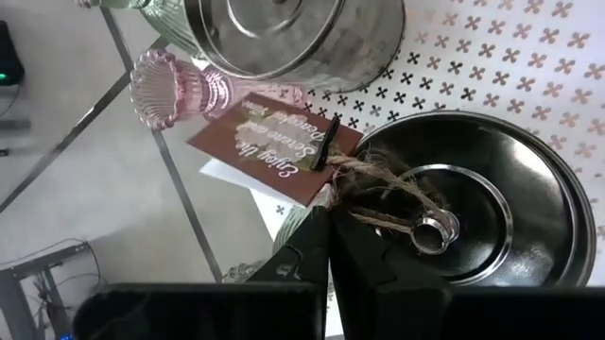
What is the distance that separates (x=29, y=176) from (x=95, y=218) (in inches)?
44.34

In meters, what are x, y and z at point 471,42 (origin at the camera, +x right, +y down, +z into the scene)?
(0.088, -0.069, 0.161)

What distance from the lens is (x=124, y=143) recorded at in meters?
2.13

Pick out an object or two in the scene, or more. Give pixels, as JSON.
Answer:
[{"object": "dark metal bowl-shaped holder", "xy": [473, 204]}, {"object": "pink glass holder", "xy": [174, 85]}, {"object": "twine knot", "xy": [348, 163]}]

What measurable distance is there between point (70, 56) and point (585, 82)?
298.5 centimetres

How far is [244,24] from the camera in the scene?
11.7cm

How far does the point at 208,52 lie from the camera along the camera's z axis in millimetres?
123

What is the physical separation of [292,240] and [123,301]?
0.05m

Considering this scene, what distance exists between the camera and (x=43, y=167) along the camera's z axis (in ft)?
9.14

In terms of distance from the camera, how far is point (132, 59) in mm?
1942

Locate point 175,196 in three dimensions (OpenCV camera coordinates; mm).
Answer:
(-826, 157, 1948)

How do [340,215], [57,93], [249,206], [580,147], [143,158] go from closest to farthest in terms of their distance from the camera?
[340,215]
[580,147]
[249,206]
[143,158]
[57,93]

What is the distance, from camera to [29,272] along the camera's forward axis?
2.25m

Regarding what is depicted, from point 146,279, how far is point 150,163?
896 mm

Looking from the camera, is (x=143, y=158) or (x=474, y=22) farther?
(x=143, y=158)

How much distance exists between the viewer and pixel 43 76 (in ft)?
8.28

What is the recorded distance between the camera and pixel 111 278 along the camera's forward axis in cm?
250.2

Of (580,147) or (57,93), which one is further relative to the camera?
(57,93)
